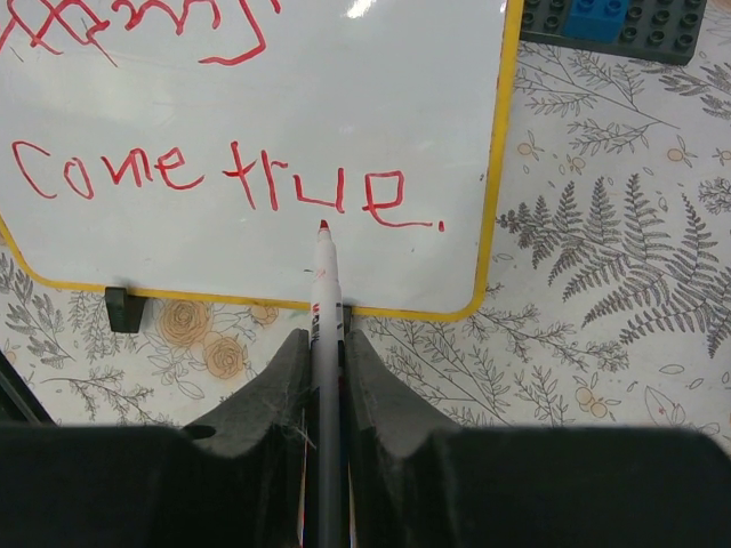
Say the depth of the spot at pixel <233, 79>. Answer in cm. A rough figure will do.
22
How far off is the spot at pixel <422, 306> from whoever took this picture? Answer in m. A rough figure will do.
0.28
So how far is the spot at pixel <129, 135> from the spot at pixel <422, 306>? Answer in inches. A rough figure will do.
7
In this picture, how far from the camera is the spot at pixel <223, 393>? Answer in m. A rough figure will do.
0.31
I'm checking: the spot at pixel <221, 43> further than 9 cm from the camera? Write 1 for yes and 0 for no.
1
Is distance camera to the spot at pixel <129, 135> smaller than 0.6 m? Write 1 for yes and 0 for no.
1
